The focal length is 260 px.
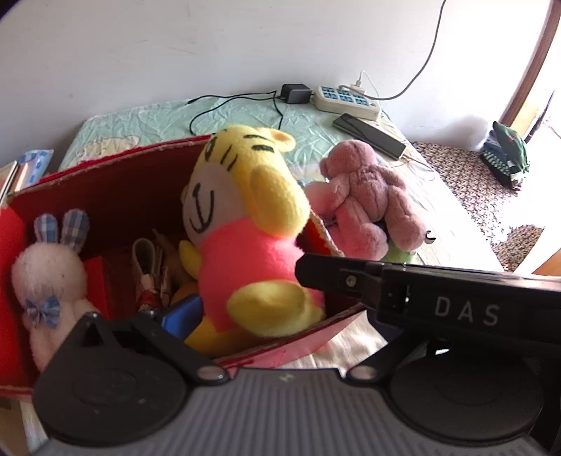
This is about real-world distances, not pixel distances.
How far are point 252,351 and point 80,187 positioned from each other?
21.9 cm

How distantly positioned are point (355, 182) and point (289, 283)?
175mm

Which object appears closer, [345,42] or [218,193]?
[218,193]

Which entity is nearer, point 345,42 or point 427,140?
point 345,42

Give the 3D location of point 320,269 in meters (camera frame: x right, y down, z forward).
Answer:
(0.014, 0.017, 0.120)

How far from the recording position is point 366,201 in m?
0.262

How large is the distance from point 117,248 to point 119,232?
0.027 m

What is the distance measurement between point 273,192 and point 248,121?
1.326 ft

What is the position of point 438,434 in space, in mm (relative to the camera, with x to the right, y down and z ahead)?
(31, 42, 35)

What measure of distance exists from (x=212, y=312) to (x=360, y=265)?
104mm

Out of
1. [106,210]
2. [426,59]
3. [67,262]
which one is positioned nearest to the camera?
[67,262]

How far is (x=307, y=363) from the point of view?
0.239 m

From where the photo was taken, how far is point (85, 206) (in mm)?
206

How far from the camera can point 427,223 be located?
0.397 meters

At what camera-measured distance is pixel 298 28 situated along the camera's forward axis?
46.6 cm

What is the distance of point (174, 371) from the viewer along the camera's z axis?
57 mm

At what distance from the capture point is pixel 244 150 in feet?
0.536

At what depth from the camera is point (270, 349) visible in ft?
0.415

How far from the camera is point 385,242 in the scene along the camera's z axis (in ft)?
0.784

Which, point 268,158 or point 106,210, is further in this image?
point 106,210

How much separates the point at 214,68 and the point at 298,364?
0.595 metres

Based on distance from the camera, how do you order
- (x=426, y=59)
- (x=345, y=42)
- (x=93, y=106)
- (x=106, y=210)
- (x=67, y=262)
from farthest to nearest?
(x=426, y=59)
(x=345, y=42)
(x=93, y=106)
(x=106, y=210)
(x=67, y=262)

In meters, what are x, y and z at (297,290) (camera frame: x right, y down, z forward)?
(0.004, 0.029, 0.131)
